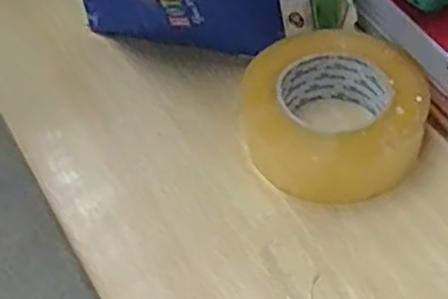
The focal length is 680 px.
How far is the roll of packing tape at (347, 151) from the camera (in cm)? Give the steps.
Edge pixels: (239, 114), (428, 114)
Physical size ≈ 13.9 cm
Size in pixels = 428 − 239 = 189 px
Depth = focal length × physical size / size in pixels = 680 × 13.9 / 189 = 50.0 cm
